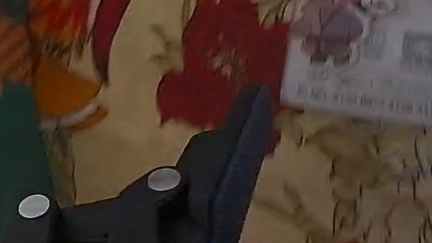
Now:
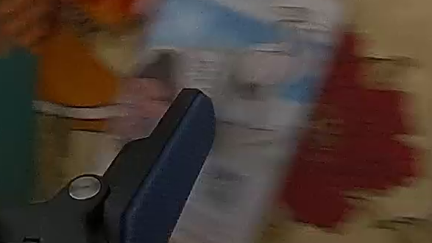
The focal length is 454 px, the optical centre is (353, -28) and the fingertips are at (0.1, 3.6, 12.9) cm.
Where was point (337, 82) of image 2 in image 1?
[240, 29]
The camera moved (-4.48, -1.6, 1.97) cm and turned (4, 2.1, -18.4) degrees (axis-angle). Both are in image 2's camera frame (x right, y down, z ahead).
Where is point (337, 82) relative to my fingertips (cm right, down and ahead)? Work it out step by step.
Match in image 1: (240, 29)
Lens distortion: small
With the camera's turn undone = (240, 29) rotated by (-4, -2.1, 18.4) degrees = (204, 20)
Shift in x = 204 − 337 = -133 px
Pixels from centre = 204 − 353 = -149 px
Depth = (focal length × move right − pixels from centre × move ahead) / shift = (454 × (-4.48) − (-149) × 1.97) / (-133) = (-2033.92 − (-293.53)) / (-133) = -1740.39 / (-133) = 13.1 cm
Right of the camera = (x − centre x) × depth / focal length = (337 − 353) × 13.1 / 454 = -0.5 cm
Down from the camera = (y − centre y) × depth / focal length = (82 − (-28)) × 13.1 / 454 = 3.2 cm
From the fingertips = (right, down, depth) − fingertips = (-0.5, 3.2, 13.1) − (0.1, 3.6, 12.9) = (-0.6, -0.4, 0.2) cm
Would the fingertips close on that exact spot? yes
